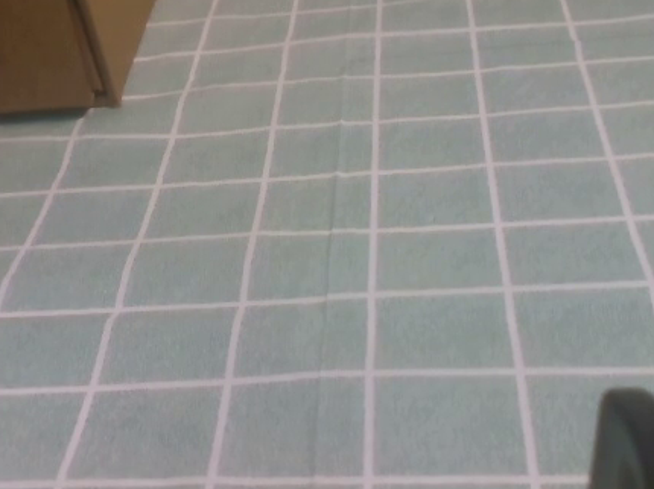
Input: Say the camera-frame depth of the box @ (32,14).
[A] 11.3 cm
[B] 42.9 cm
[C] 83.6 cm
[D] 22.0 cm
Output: B
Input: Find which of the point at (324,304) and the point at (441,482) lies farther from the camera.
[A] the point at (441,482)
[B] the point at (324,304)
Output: B
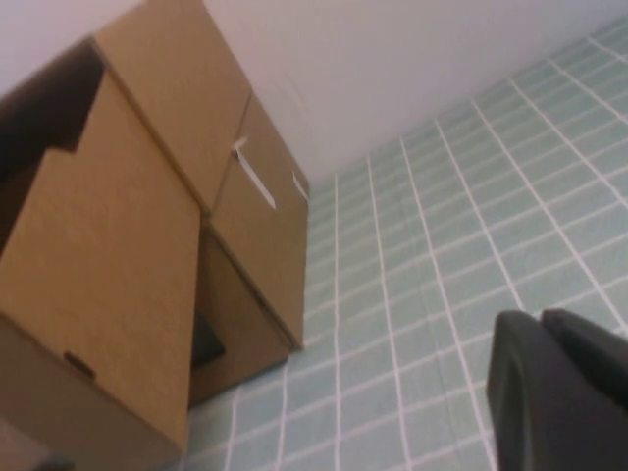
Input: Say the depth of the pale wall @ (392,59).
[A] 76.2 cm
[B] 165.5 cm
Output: A
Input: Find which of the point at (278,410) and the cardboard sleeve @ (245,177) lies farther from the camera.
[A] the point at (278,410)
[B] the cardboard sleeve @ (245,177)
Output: B
